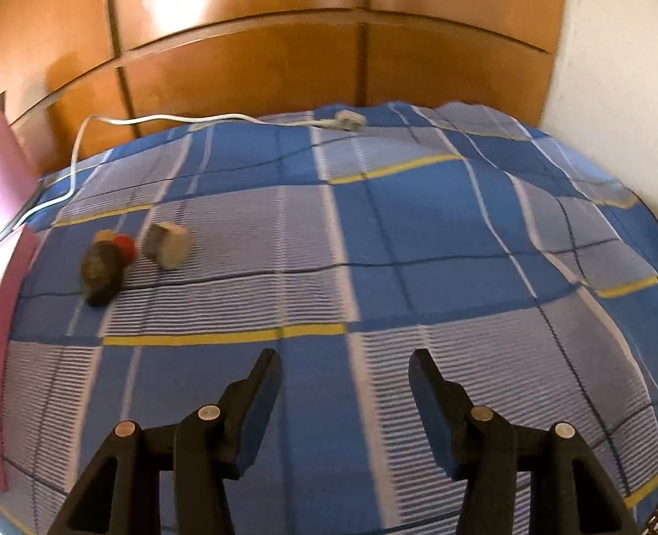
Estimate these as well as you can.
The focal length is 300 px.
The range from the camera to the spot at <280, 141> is 293 mm.
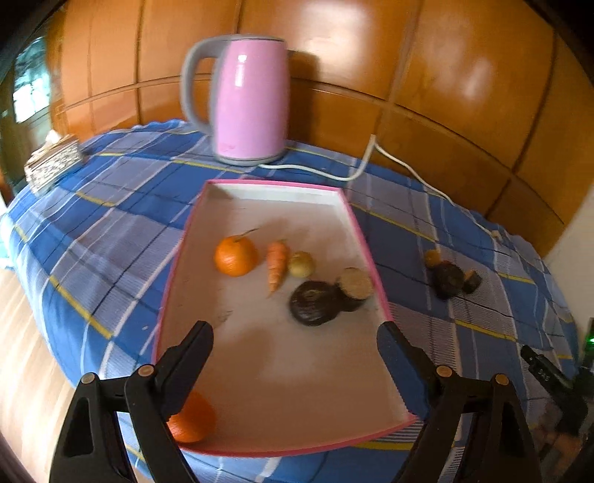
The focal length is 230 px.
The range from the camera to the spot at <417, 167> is 460 mm.
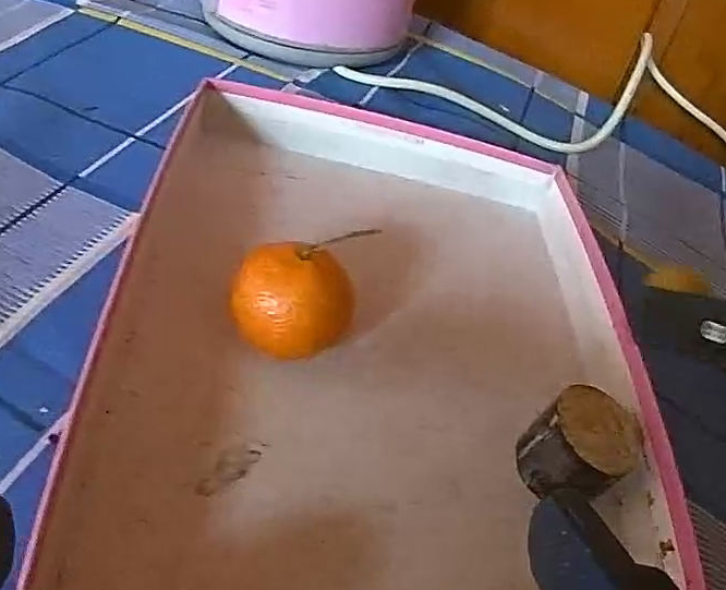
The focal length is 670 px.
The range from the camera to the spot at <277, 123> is 311 mm.
